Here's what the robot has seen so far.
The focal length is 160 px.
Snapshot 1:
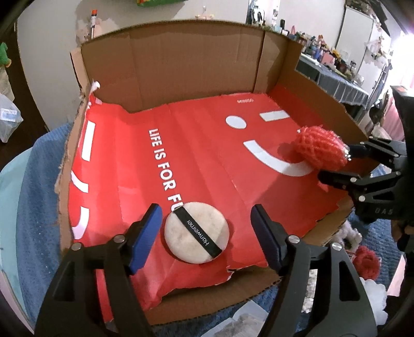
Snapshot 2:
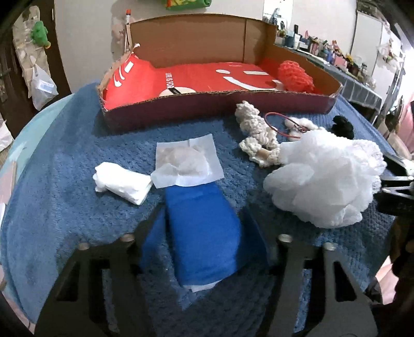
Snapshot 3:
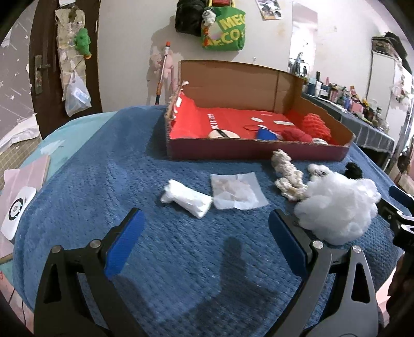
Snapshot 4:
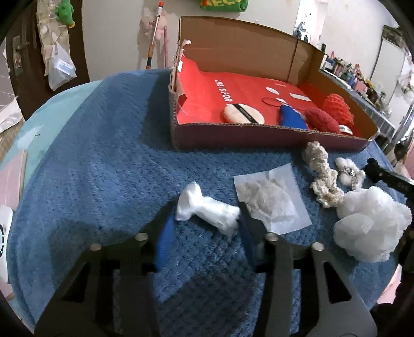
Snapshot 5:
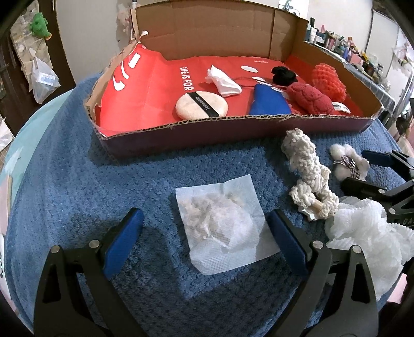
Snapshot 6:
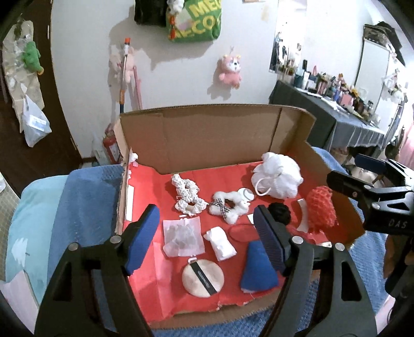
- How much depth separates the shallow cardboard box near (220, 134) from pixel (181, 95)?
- 81.1 cm
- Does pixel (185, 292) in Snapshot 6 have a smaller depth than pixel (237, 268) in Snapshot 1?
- no
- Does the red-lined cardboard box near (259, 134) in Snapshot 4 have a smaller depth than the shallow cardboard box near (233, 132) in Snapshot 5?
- no
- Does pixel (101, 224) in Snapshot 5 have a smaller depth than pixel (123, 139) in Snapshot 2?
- yes
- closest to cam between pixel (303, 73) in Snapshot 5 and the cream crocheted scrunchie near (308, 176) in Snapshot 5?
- the cream crocheted scrunchie near (308, 176) in Snapshot 5
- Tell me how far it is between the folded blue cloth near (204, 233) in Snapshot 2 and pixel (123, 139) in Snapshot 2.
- 13.8 cm
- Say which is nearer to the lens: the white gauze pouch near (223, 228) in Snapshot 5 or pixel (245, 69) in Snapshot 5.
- the white gauze pouch near (223, 228) in Snapshot 5
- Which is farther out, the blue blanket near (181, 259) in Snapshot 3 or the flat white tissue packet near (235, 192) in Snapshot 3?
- the flat white tissue packet
